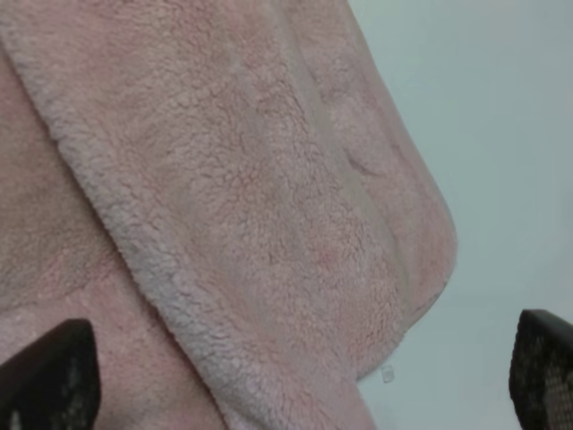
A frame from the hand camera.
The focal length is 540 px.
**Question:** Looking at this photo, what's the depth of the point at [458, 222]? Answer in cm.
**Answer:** 25.3

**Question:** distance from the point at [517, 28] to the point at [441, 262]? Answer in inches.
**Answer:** 4.7

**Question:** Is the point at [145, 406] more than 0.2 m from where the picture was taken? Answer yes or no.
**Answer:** No

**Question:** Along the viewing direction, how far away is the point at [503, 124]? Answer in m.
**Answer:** 0.260

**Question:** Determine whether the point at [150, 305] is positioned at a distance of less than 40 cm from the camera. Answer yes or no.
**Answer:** Yes

